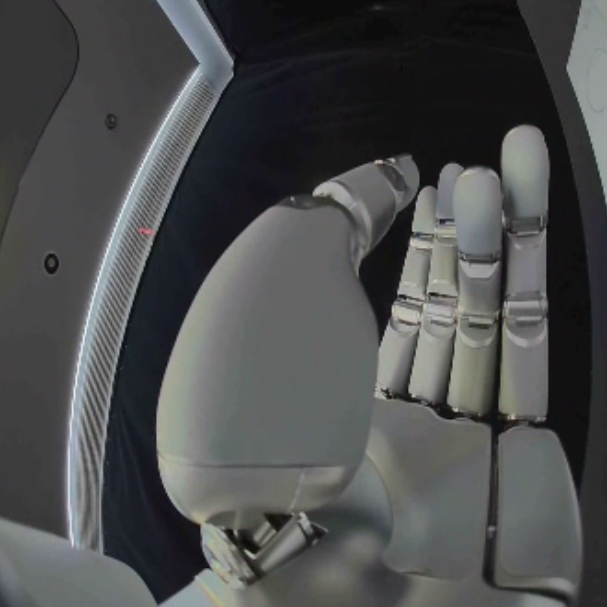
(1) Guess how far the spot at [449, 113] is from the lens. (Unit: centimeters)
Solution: 59 cm
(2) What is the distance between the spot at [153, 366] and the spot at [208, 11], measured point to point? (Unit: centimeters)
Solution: 181 cm
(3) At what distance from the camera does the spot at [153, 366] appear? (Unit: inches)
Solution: 44 in
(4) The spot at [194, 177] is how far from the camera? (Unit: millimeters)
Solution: 1269 mm
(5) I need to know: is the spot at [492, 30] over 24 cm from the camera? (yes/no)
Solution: yes
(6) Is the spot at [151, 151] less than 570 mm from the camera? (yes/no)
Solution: no
